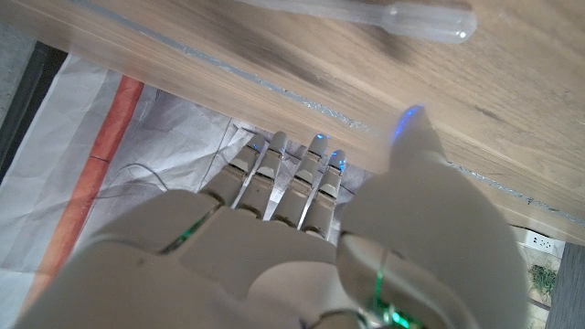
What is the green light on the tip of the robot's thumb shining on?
The light on the thumb tip is blue, not green.
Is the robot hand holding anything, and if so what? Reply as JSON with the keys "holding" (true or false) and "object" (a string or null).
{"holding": false, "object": null}
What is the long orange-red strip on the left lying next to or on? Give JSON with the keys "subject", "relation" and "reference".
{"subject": "orange-red strip", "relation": "on", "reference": "white crumpled sheet"}
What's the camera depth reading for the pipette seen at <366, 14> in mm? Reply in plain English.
Its depth is about 113 mm.
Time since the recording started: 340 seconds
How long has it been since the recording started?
340 seconds
